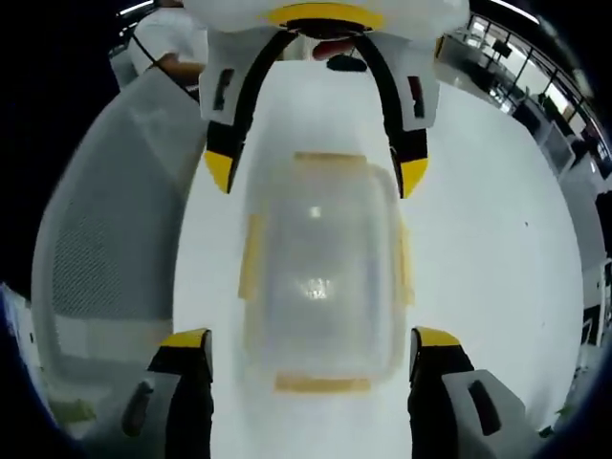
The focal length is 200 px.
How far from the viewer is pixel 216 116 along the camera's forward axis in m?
0.099

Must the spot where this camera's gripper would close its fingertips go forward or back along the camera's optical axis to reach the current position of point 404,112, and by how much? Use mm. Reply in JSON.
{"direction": "back", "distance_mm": 41}

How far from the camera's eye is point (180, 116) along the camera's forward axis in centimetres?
23.6

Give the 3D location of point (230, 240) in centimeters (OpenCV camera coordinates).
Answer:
(-8.8, 0.5, 21.6)

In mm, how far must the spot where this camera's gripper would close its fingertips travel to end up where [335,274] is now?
78

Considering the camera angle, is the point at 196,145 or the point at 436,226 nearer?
the point at 436,226

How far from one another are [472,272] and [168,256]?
0.410 meters

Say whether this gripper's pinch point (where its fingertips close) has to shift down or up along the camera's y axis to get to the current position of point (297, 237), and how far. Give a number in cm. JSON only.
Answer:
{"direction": "up", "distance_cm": 5.3}

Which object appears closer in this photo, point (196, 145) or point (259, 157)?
point (259, 157)

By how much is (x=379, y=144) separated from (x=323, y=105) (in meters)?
0.126

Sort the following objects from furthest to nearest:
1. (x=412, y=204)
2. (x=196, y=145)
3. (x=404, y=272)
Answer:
(x=196, y=145) → (x=412, y=204) → (x=404, y=272)

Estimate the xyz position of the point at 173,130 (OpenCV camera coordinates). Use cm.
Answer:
(-21.2, -16.4, 23.2)

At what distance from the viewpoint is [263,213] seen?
0.227 meters

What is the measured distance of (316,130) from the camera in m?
0.275

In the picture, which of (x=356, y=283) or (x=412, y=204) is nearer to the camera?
(x=356, y=283)

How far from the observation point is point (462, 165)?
0.261 metres

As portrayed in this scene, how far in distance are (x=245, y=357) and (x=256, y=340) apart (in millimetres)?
23

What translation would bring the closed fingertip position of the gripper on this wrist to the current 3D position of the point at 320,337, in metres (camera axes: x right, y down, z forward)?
(0.000, 0.044, 0.053)

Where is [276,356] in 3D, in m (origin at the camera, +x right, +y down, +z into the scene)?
(-0.032, 0.120, 0.174)

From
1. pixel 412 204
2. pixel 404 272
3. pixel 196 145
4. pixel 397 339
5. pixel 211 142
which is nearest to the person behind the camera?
pixel 211 142

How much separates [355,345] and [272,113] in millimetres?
354

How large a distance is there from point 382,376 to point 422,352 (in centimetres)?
13.0

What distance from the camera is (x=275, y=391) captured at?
160 millimetres

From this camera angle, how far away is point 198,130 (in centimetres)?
28.0

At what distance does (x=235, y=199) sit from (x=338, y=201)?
4.87 inches

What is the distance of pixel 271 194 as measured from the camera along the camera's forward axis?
0.773 feet

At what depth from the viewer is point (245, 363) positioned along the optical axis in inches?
6.70
